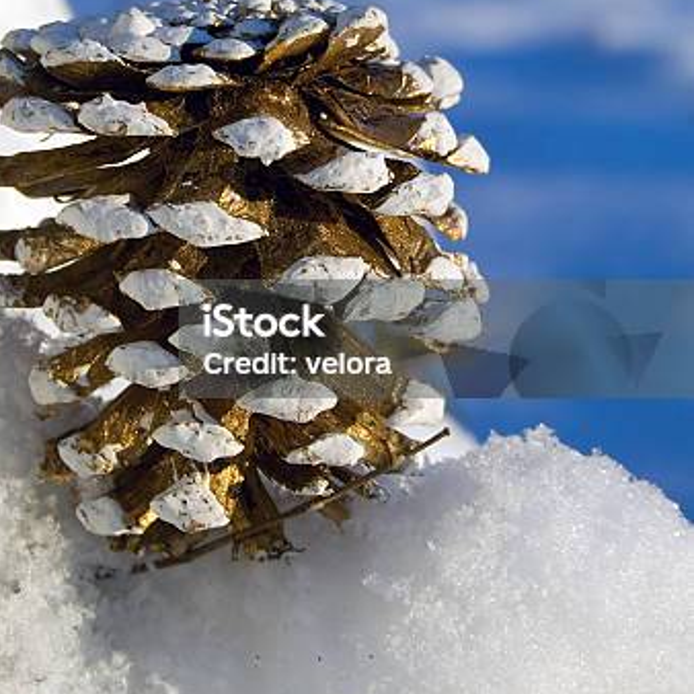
Query: How far does the spot at pixel (393, 516) lie from the point of view of this shot?
A. 46 centimeters
B. 31 centimeters
C. 20 centimeters
Result: C
Query: i need the depth for the brown twig at (280, 518)
A. 10 centimeters
B. 19 centimeters
Result: B
Query: What's the camera's distance to the spot at pixel (454, 321)?
A. 20 centimeters
B. 34 centimeters
Result: A
Query: What's the depth of the spot at pixel (508, 345) in this frame?
A. 47 centimeters
B. 101 centimeters
C. 21 centimeters
Result: C
Query: What's the depth of the spot at pixel (407, 491) in this frame?
A. 32 centimeters
B. 21 centimeters
Result: B
